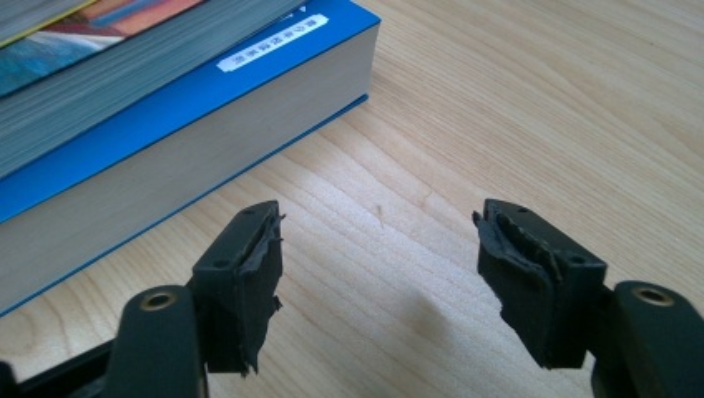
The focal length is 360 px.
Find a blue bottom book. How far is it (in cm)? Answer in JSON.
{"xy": [87, 196], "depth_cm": 9.9}
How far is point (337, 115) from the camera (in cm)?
15.9
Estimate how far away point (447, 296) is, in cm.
12.3
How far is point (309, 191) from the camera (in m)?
0.140
